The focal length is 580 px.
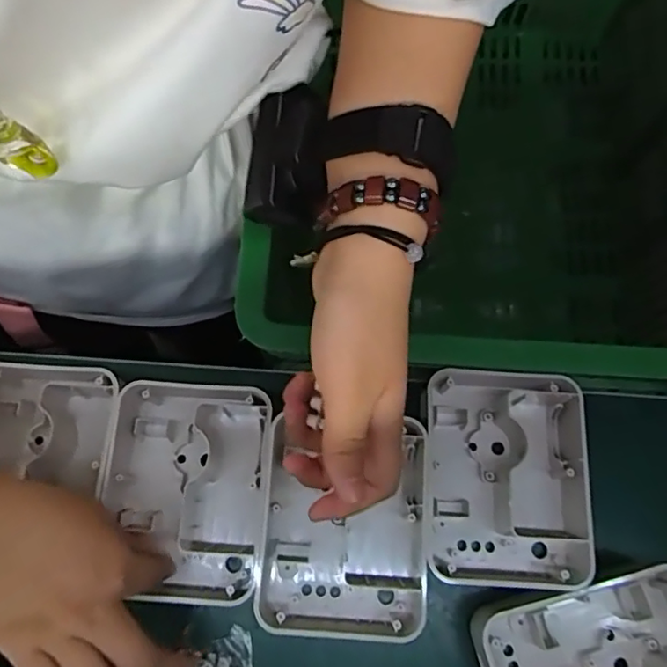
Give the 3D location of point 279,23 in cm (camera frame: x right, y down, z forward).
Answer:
(-1.7, -9.5, 17.8)

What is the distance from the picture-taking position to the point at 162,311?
438mm

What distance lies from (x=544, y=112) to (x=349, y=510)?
2.677 ft

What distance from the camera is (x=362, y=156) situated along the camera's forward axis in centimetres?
25.9

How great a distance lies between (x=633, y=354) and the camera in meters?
0.336

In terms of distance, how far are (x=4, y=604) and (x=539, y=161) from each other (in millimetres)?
860

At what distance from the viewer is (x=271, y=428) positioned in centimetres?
36.1

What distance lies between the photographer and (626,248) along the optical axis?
772 mm

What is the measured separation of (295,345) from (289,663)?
0.200m

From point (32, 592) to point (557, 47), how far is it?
0.978m

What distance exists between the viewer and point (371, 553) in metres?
0.376

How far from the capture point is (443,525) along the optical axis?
0.377 m

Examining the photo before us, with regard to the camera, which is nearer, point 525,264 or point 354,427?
point 354,427

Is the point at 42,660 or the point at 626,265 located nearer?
the point at 42,660

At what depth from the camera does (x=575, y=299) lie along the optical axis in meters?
0.788

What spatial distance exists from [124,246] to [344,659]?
0.289 metres

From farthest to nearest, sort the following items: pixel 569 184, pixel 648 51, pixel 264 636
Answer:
pixel 569 184, pixel 648 51, pixel 264 636

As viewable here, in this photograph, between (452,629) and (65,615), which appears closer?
(65,615)

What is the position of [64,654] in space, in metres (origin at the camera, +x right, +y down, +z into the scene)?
(-0.130, 0.155, 0.279)

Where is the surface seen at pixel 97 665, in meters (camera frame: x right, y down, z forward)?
(-0.115, 0.161, 0.281)

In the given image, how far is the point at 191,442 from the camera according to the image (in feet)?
1.291

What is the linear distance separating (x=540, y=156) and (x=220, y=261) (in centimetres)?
65.7

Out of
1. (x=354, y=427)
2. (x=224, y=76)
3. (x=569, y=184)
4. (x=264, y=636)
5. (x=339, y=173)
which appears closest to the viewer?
(x=224, y=76)
